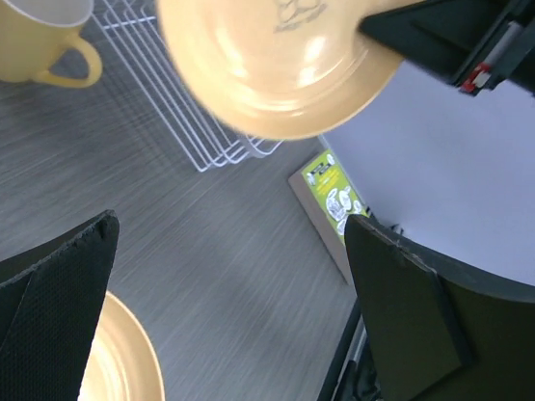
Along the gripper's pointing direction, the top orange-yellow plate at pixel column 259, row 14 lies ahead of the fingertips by 16 cm.
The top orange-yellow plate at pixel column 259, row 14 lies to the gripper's right.
